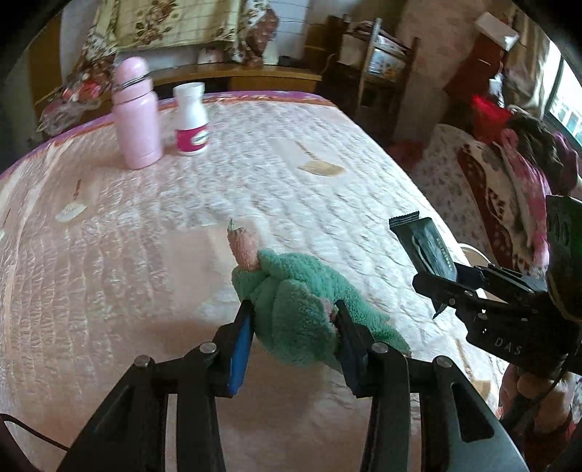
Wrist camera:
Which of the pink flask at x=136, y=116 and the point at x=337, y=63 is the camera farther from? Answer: The point at x=337, y=63.
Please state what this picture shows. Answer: The picture shows black grippers at a quilted, floral-patterned surface, with one holding a crumpled green cloth and another holding a small dark item.
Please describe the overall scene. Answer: The scene is an indoor room with a large, pale, floral-patterned quilted surface, on which a pink bottle and a white bottle stand near the far left. In the foreground, a black gripper holds a bunched green cloth, while a second black gripper at the right, with a person's hand beside it, holds a small dark item. Patterned fabrics, a wooden chair and wooden furniture appear in the background.
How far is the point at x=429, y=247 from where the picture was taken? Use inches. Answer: 6.3 inches.
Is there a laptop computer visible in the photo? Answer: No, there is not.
